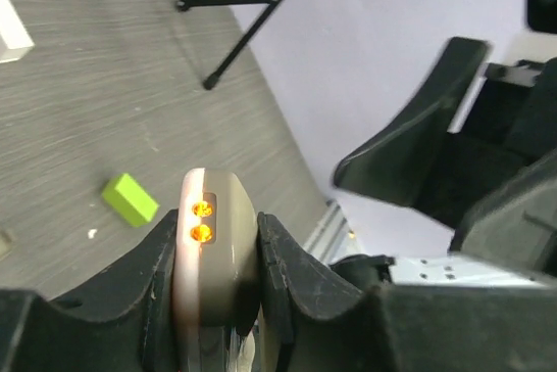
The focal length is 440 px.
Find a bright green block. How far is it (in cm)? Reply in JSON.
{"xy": [135, 204], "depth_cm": 43.1}
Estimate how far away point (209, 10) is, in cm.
75.7
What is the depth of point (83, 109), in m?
0.454
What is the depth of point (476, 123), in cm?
24.4
